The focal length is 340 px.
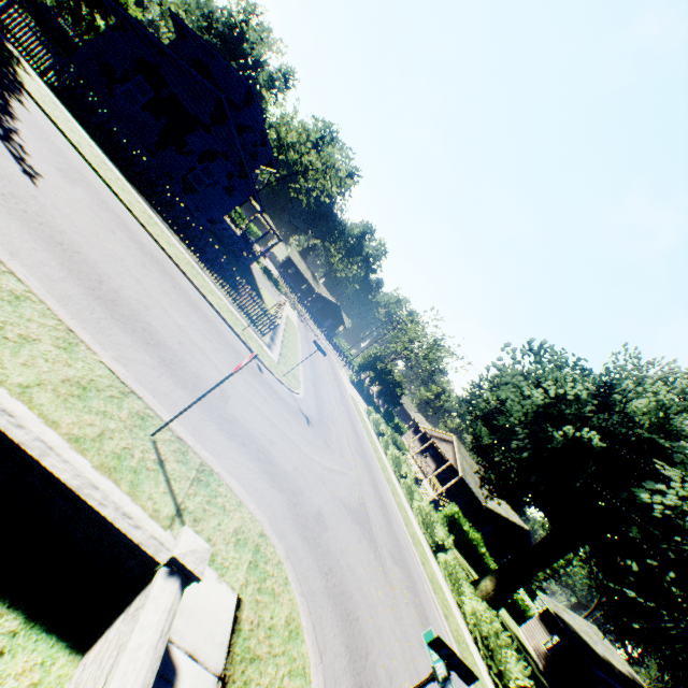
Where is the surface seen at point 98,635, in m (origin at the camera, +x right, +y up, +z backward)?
(-2.45, -2.92, -3.44)

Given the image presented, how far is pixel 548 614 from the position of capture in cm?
3095

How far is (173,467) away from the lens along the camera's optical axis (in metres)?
5.95

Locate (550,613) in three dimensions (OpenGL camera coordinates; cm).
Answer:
(1859, -2419, -3091)

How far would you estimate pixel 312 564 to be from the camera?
7.94 m

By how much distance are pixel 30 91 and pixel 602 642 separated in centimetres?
5184

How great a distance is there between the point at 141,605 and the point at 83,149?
1628cm

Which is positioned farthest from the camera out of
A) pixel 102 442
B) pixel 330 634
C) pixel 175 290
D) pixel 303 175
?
pixel 303 175

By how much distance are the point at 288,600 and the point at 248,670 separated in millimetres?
1691

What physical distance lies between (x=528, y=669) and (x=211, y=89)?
3306 centimetres

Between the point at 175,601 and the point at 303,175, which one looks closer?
the point at 175,601

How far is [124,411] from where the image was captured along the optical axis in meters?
5.80

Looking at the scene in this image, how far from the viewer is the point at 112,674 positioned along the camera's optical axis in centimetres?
275

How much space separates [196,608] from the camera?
4.53 metres

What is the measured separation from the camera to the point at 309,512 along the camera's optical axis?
9.63 m

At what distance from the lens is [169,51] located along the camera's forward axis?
60.3ft

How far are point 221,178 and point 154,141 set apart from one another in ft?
13.3

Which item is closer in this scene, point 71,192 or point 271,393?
point 71,192

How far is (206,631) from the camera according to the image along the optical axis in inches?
175

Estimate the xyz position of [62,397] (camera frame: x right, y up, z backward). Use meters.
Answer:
(-4.02, -0.76, -4.91)

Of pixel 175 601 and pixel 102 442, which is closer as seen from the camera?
pixel 175 601

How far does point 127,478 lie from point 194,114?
22639 millimetres

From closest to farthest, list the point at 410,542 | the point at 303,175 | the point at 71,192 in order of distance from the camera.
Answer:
the point at 71,192, the point at 410,542, the point at 303,175
